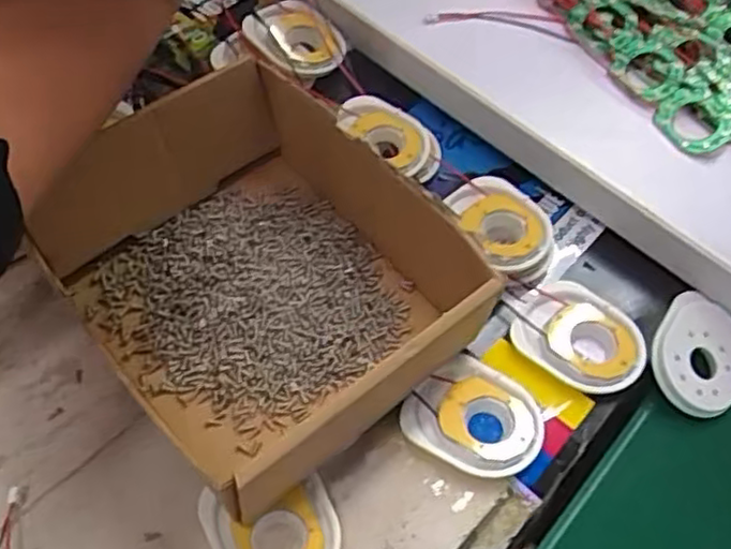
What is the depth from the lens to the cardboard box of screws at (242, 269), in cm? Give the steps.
Edges: (123, 117), (375, 423)
Real size across the view ~ 17.5 cm
Size in pixels = sqrt((375 - 123)**2 + (423 - 117)**2) = 396 px
Focal length ~ 760 px
Distance from the camera = focal length * real size / size in pixels = 760 * 17.5 / 396 = 33.6 cm
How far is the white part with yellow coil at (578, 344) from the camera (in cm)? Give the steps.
Edges: (524, 303), (639, 377)
Real size across the view ~ 6.3 cm
Size in pixels = sqrt((639 - 524)**2 + (377 - 303)**2) = 137 px
Distance from the camera = focal length * real size / size in pixels = 760 * 6.3 / 137 = 34.9 cm
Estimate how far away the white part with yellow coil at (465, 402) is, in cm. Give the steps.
Edges: (417, 385), (537, 454)
Real size across the view ~ 5.9 cm
Size in pixels = sqrt((537 - 417)**2 + (454 - 385)**2) = 138 px
Distance from the camera = focal length * real size / size in pixels = 760 * 5.9 / 138 = 32.5 cm
